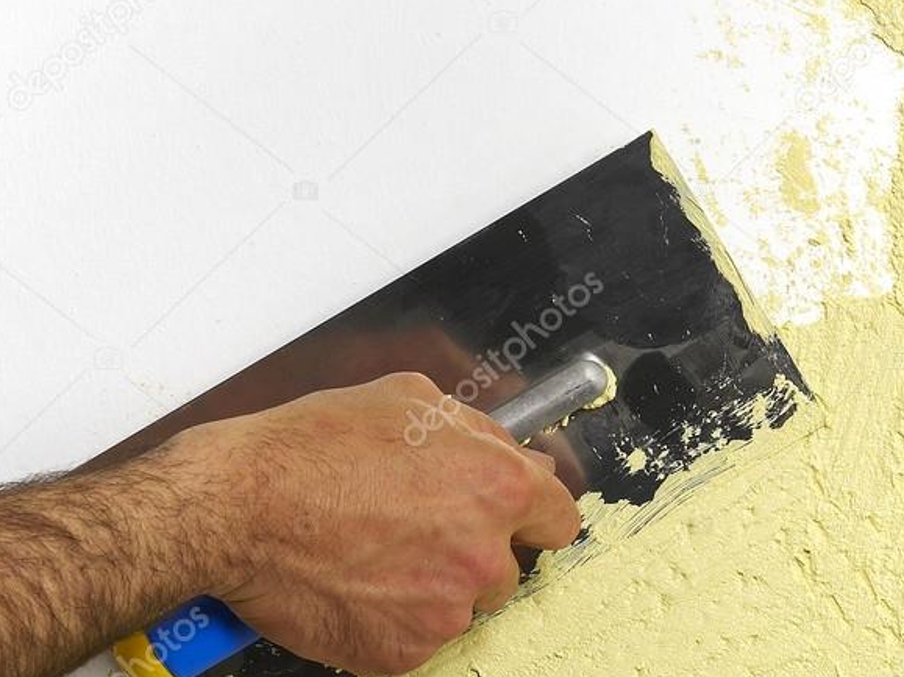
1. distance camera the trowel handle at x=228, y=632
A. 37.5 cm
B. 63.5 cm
B. 63.5 cm
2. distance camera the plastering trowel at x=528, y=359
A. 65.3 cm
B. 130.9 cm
A. 65.3 cm
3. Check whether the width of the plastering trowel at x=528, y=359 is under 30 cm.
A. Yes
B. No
A. Yes
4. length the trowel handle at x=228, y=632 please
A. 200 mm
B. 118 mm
A. 200 mm
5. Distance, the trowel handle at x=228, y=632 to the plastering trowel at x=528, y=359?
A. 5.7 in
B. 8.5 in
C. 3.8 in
A. 5.7 in
